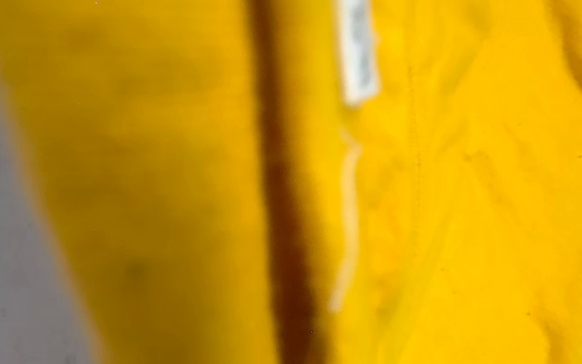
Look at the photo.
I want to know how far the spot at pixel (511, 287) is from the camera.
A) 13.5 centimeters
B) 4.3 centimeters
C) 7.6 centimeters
A
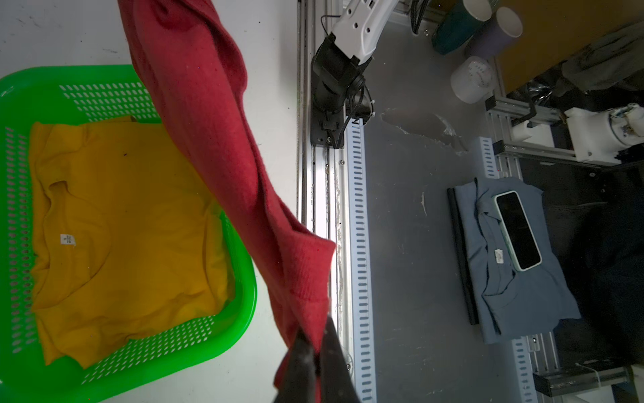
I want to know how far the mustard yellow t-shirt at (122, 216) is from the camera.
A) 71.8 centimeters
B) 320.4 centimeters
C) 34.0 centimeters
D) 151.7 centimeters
C
